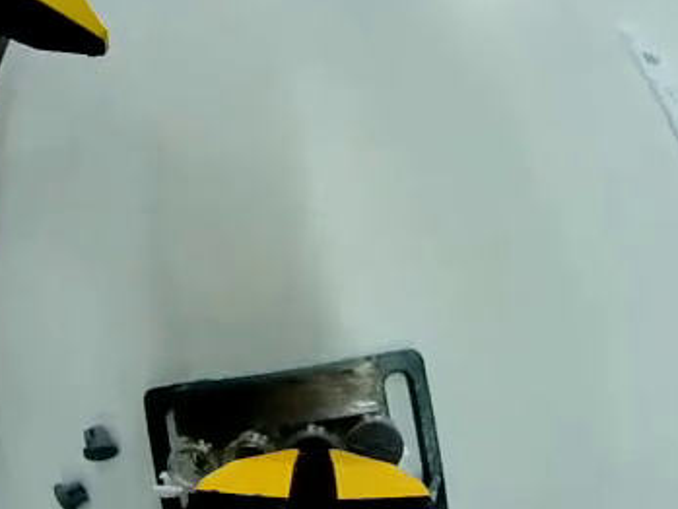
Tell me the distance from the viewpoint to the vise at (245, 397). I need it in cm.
Measured from the camera, the vise at (245, 397) is 14.4 centimetres away.
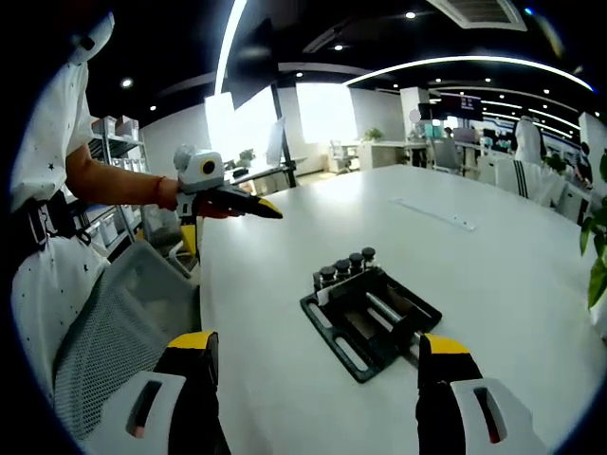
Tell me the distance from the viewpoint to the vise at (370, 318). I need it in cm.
Measured from the camera, the vise at (370, 318) is 21.3 centimetres away.
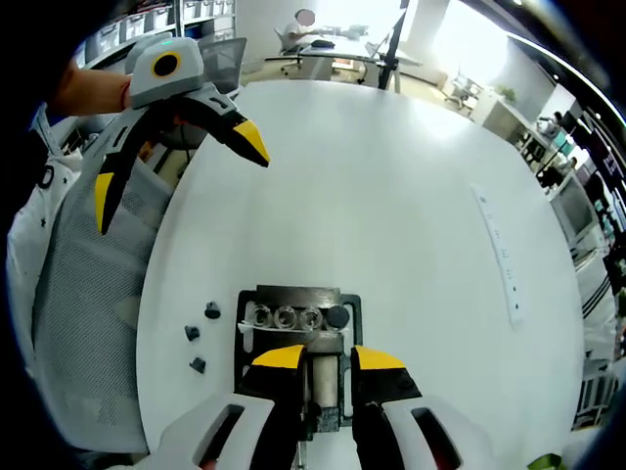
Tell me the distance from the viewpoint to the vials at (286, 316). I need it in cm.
Measured from the camera, the vials at (286, 316) is 17.1 centimetres away.
